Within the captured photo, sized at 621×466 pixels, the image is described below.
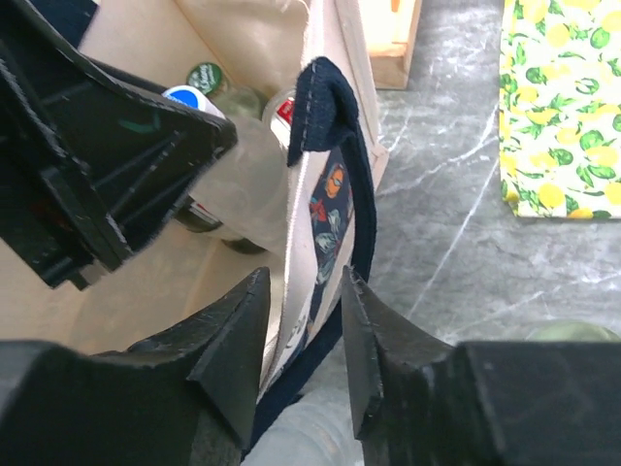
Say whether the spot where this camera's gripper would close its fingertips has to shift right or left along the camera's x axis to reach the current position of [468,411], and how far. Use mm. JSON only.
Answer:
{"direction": "right", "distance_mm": 19}

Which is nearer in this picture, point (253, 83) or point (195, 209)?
point (195, 209)

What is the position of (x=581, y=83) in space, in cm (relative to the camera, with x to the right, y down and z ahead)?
(25.0, -13.9, 35.8)

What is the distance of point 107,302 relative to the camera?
28.8 centimetres

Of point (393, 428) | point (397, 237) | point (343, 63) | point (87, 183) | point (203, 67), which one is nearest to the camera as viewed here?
point (393, 428)

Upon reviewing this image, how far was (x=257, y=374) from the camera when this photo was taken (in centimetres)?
12.3

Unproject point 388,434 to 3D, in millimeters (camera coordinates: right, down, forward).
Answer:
(12, 35, 64)

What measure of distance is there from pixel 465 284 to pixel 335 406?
0.16 m

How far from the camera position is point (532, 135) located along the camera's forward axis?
0.35 metres

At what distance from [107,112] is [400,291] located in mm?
291

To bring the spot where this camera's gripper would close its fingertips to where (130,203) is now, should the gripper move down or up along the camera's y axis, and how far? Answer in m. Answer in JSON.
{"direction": "up", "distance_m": 0.029}

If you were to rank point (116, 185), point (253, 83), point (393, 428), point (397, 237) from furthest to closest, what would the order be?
1. point (397, 237)
2. point (253, 83)
3. point (116, 185)
4. point (393, 428)

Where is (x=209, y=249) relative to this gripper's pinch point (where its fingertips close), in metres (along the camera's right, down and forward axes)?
(-0.108, 0.000, 0.248)

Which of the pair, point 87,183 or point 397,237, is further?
point 397,237

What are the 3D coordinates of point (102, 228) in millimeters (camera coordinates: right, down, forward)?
(-71, -1, 125)

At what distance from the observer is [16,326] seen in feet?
0.74

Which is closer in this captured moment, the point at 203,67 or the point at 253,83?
the point at 203,67

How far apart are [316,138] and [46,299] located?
8.24 inches

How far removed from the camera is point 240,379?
9.9 centimetres

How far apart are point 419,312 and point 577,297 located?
132 mm

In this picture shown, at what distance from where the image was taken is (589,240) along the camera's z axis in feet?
1.08

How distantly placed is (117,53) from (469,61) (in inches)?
13.22

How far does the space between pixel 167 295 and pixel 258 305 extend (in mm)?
264

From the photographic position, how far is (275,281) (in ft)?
1.26

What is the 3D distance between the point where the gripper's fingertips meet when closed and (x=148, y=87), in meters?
0.12

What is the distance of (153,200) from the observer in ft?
0.51

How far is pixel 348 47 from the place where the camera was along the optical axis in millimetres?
201
